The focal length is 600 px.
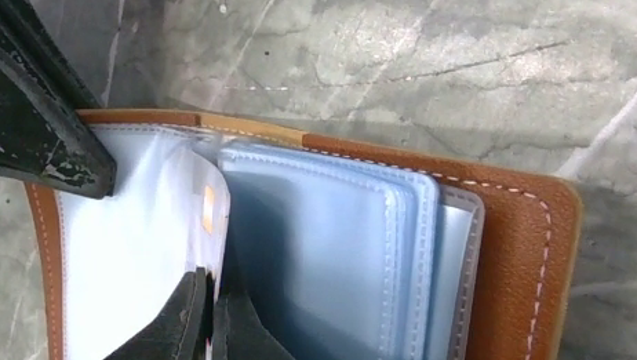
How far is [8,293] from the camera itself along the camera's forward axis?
0.760ft

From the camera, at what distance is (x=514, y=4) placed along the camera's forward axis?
116 millimetres

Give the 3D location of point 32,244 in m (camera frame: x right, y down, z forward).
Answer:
(-0.111, 0.025, 0.218)

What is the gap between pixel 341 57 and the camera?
137 millimetres

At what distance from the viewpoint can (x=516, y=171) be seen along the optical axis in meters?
0.108

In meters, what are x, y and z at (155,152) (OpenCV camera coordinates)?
(-0.046, -0.008, 0.164)

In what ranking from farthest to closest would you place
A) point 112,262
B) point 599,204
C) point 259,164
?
point 112,262
point 259,164
point 599,204

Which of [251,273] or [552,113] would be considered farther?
[251,273]

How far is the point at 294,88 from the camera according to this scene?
144 mm

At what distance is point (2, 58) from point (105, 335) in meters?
0.091

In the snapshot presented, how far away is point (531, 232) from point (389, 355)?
3.4cm

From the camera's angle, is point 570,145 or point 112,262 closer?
point 570,145

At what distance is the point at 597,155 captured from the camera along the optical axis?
109 millimetres

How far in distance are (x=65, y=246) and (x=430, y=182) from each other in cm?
13.1

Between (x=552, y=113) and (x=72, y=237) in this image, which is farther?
(x=72, y=237)

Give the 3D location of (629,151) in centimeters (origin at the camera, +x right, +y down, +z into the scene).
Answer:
(5.1, -0.5, 10.6)

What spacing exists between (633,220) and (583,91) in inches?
0.91

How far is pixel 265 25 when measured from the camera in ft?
0.488

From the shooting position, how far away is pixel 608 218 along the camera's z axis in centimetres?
10.8

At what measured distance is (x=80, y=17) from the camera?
0.193m

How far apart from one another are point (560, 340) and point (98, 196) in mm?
124

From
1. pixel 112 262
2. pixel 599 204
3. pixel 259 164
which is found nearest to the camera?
pixel 599 204

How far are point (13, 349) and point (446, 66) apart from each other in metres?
0.209
